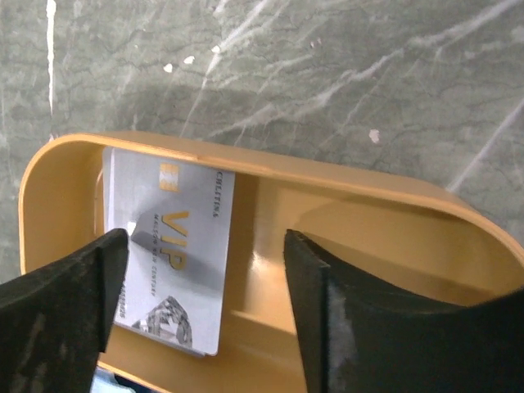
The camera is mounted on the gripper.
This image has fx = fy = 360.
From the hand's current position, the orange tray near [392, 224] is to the right.
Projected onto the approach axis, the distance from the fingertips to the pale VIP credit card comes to 0.4in.
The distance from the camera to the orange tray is 5.5in.
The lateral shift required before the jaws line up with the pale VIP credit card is 0.6in left.
